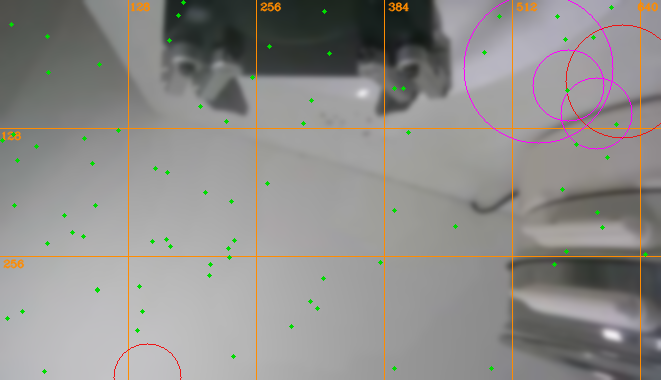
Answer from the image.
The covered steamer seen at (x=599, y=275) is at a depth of 10.8 in.
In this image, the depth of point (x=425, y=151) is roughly 20.0 in.
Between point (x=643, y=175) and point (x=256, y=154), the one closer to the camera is point (x=643, y=175).
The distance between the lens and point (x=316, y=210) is 24.2 in.
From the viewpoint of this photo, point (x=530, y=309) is 12.9 in away.
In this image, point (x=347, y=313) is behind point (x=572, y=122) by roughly 9.3 in.
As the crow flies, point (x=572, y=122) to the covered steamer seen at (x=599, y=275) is 6.4 in.
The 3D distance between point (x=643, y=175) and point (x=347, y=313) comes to 17.5 in.
